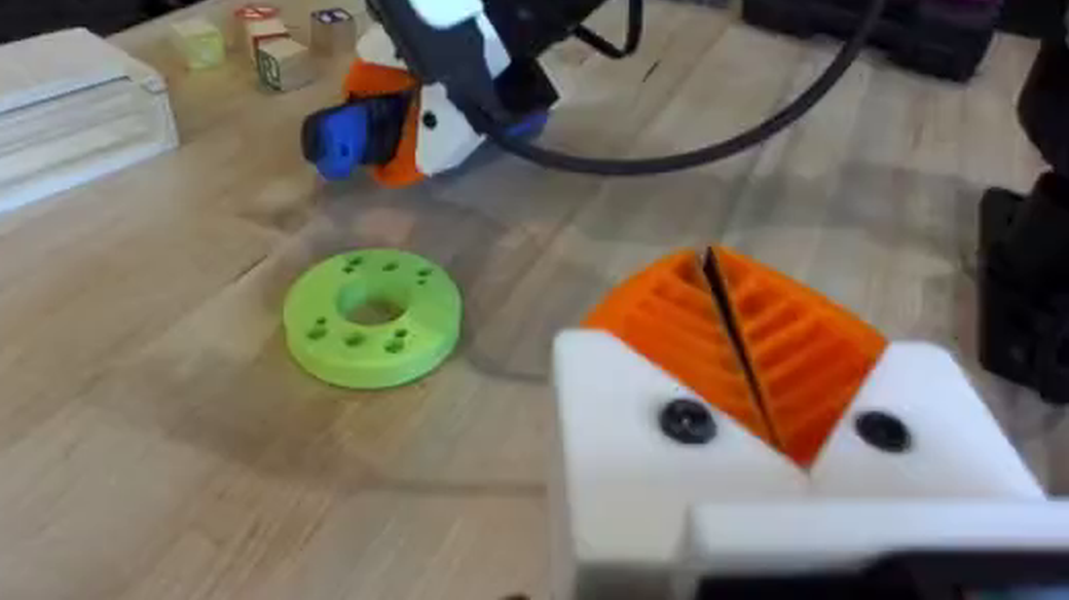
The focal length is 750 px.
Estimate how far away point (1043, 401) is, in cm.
38.8
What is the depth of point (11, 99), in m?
0.451
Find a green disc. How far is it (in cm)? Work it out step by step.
Position in the image: (373, 305)
Opposite edges: (284, 318), (459, 318)
Apparent size = 459 - 284 = 175 px
Real size ~ 8.5 cm
Distance = focal length * real size / apparent size = 750 * 8.5 / 175 = 36.4 cm
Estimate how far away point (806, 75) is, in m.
0.695
